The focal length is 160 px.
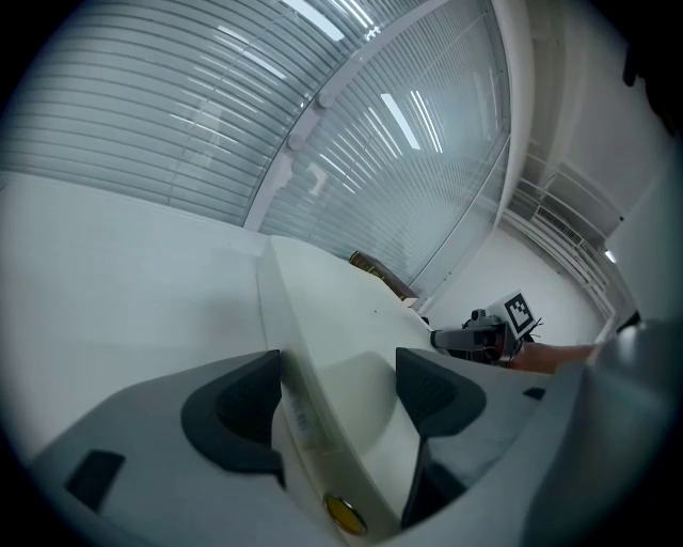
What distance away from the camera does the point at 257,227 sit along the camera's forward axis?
1.040 ft

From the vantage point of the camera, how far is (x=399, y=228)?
635mm

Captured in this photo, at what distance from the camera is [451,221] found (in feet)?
3.010

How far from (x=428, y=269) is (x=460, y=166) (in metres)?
0.801

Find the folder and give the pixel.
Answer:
(342,322)

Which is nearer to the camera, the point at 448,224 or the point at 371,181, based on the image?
the point at 371,181

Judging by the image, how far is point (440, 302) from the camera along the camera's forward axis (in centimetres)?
289.0

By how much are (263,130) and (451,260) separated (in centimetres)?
187.1

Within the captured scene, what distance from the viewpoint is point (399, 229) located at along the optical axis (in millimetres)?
641

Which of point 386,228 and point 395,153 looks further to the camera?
point 386,228

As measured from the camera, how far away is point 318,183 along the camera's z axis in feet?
1.132

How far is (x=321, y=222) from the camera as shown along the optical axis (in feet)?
1.382

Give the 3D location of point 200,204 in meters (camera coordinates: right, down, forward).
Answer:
(-0.270, -0.131, 0.235)

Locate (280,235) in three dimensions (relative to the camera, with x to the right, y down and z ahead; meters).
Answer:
(-0.152, -0.093, 0.377)

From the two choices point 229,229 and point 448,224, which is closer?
point 229,229

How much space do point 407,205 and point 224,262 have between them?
611mm

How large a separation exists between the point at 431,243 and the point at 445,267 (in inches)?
32.07

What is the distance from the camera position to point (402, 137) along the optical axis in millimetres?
367
